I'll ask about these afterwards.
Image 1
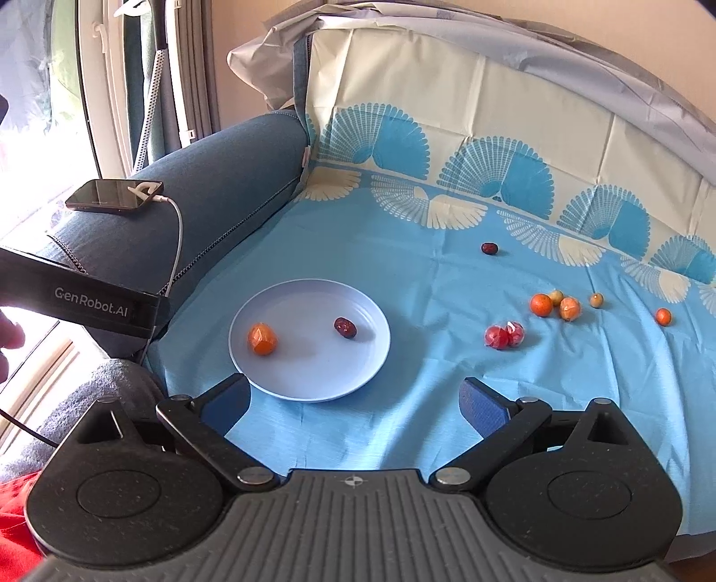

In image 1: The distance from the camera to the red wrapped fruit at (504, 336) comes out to 0.419 m.
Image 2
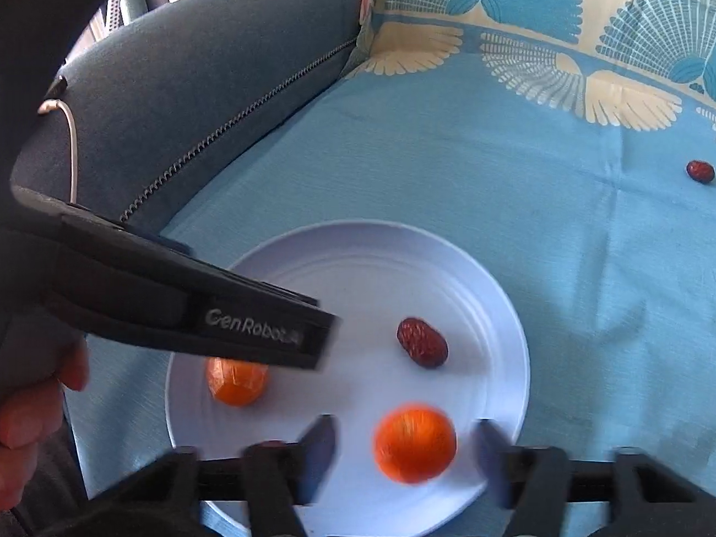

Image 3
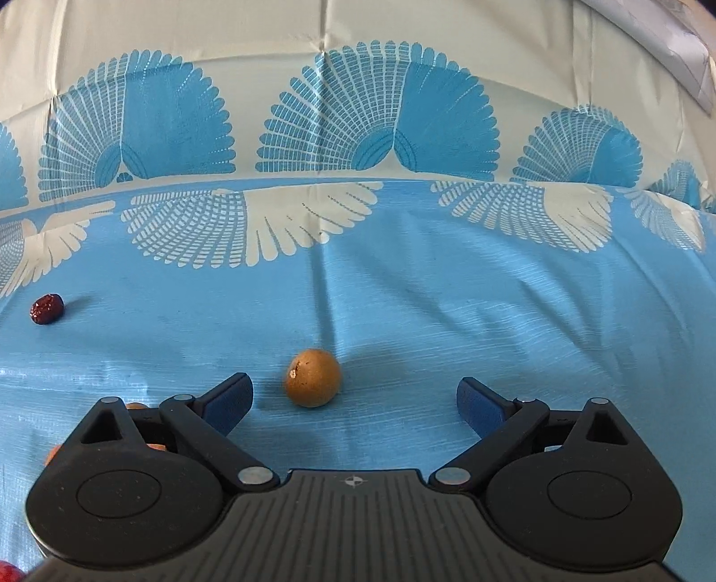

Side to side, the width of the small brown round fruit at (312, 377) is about 0.026 m.
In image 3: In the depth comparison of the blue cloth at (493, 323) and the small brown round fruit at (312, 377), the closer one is the small brown round fruit.
